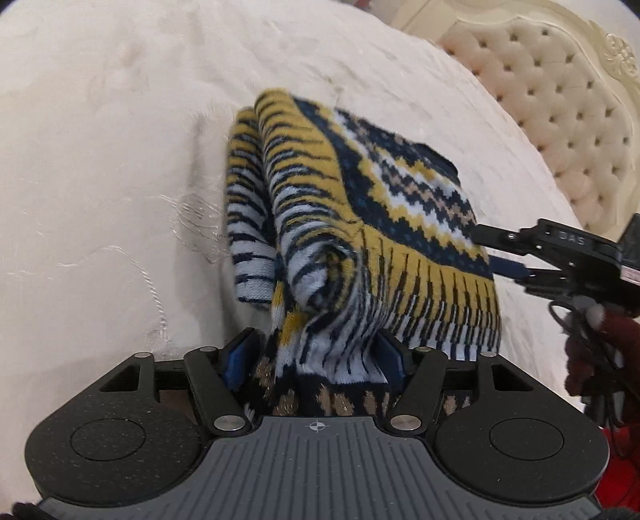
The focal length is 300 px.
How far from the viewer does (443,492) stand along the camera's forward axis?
0.129 feet

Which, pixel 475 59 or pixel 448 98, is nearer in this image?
pixel 448 98

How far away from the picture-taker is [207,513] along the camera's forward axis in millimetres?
35

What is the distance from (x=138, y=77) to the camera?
13.8cm

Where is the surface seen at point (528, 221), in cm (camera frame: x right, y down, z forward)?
(41.9, -9.5, 48.7)

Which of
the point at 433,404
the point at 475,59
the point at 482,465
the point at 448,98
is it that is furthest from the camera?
the point at 475,59

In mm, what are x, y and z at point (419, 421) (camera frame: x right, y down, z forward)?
(23, 35, 60)

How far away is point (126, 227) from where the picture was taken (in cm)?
11.1

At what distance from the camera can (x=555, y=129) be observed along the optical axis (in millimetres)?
891

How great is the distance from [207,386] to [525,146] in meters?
1.223

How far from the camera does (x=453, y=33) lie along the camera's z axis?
35.82 inches

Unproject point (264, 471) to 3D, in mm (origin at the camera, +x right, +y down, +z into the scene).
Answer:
(-10, 38, 47)

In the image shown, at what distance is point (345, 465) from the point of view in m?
0.049

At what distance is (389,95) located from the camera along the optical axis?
32.5cm

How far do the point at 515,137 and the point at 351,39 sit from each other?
800mm

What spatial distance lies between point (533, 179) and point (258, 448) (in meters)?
1.095

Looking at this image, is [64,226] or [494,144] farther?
[494,144]

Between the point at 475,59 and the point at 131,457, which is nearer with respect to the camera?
the point at 131,457

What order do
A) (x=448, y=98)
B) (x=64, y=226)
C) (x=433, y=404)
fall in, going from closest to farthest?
(x=433, y=404) → (x=64, y=226) → (x=448, y=98)

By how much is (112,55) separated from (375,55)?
422mm

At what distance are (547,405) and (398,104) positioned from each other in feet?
1.186

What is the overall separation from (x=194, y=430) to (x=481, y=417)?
0.067 meters

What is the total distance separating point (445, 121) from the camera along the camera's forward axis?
42.5 cm
